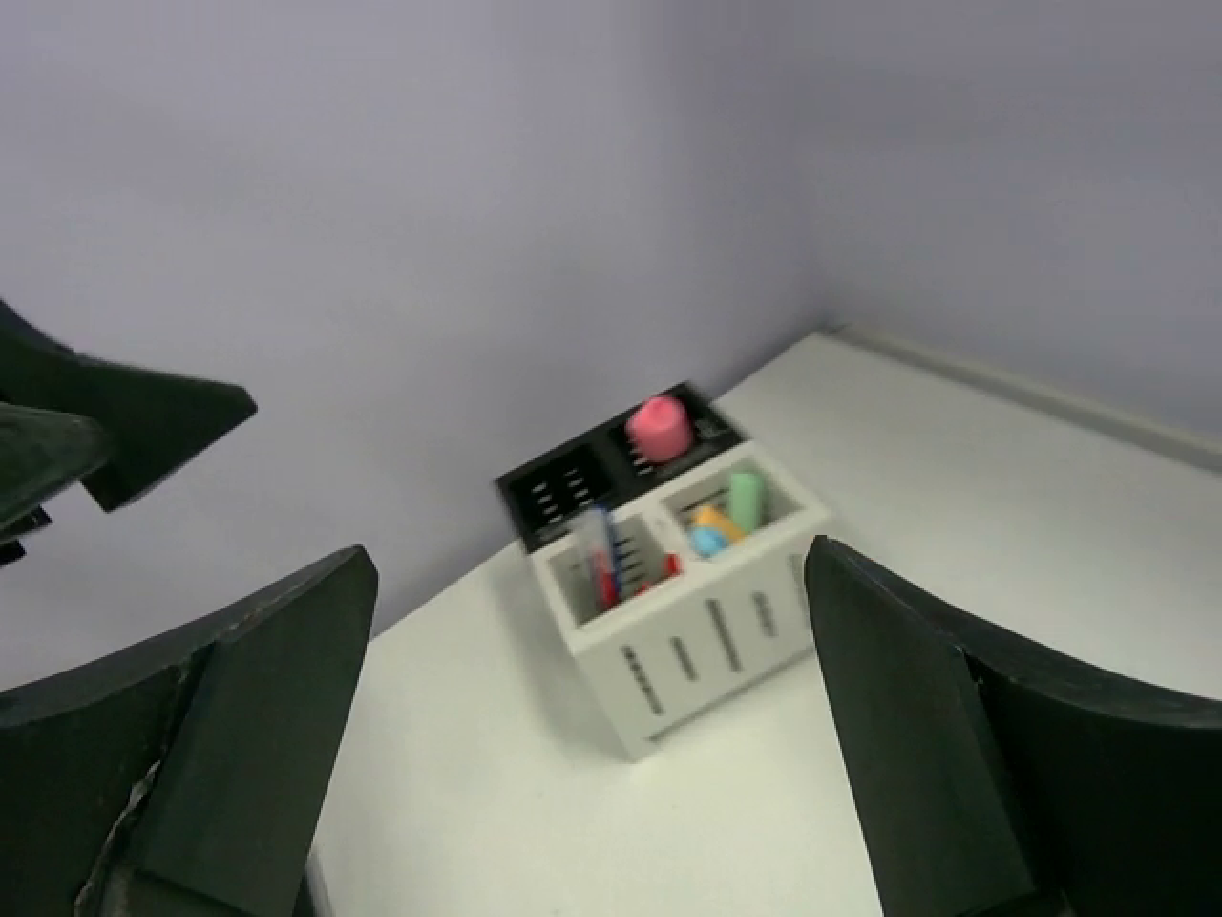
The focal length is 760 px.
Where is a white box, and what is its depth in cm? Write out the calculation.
Location: (715, 629)
Edge pixels: (576, 660), (831, 514)
Size in pixels = √((831 − 576)² + (660 − 514)²) = 294 px
Actual size ≈ 18.5 cm
Depth = focal length × actual size / size in pixels = 760 × 18.5 / 294 = 47.8 cm
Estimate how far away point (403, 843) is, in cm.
54.5
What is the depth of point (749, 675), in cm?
53.0
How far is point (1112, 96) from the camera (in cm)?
53.0
